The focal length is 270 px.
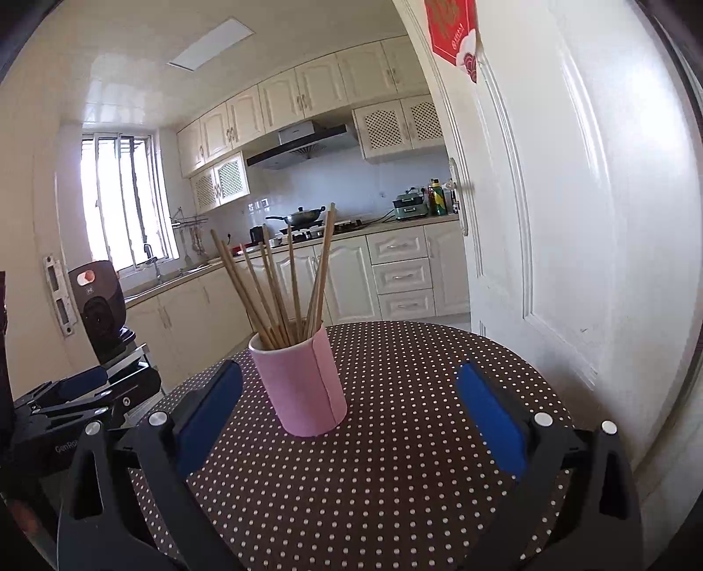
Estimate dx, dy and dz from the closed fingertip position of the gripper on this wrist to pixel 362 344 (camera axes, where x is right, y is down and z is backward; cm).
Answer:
(1.6, 5.5, -29.8)

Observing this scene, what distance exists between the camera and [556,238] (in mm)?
308

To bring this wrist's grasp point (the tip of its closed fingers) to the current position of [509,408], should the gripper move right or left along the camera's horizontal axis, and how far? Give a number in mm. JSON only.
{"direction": "right", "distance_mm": 56}

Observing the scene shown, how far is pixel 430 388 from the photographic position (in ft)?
0.928

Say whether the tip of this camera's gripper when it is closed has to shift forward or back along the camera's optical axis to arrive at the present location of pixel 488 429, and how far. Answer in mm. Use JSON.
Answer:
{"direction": "back", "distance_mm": 43}

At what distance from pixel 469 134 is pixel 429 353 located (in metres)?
0.534

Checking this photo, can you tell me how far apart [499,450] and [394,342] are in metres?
0.335

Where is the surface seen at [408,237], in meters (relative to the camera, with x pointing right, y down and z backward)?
(0.378, -0.322, -1.743)

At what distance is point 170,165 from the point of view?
6.645 feet

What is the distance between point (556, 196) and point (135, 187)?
274.1 cm

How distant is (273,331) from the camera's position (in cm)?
28.0

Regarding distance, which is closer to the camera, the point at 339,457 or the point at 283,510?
the point at 283,510

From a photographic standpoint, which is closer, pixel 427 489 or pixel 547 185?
pixel 427 489

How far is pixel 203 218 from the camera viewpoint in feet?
8.073

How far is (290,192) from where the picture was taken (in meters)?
2.370

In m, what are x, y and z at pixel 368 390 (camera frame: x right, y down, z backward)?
(0.020, 0.123, -0.308)

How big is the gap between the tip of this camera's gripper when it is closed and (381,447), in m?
0.142

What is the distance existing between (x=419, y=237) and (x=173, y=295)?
1.674 meters

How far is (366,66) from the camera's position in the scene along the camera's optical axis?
5.060 feet

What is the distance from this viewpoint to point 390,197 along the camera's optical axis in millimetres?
2191

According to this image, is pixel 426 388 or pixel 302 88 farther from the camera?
pixel 302 88

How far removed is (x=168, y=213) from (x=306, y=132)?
145.5cm

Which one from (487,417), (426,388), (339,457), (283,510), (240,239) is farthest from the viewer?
(240,239)

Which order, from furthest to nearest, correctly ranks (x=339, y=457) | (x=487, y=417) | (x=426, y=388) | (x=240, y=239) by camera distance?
(x=240, y=239)
(x=426, y=388)
(x=339, y=457)
(x=487, y=417)

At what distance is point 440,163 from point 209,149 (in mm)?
2062

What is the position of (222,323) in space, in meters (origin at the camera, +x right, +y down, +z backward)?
(-1.004, 0.282, -1.942)

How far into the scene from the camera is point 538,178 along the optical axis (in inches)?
12.51
